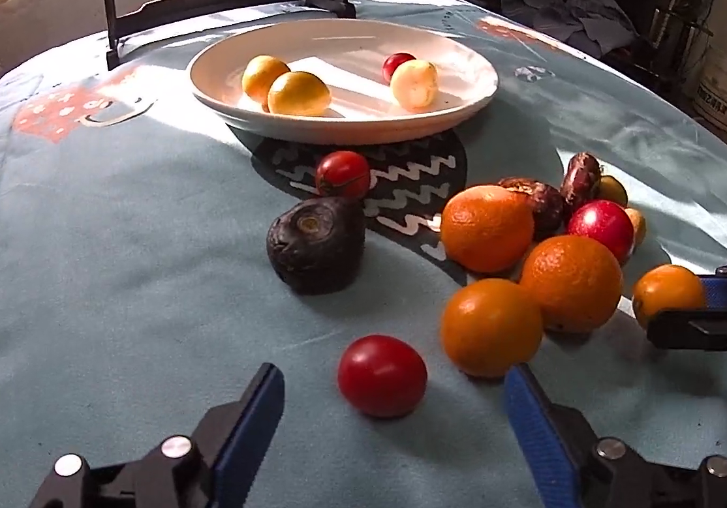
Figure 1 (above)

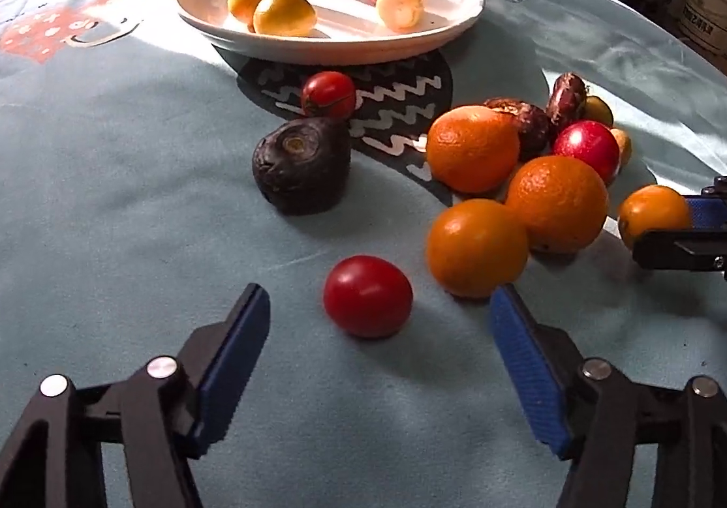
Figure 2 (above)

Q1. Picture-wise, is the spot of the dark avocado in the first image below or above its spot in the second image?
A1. Below.

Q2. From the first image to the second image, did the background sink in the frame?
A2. No.

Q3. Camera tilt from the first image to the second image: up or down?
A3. Down.

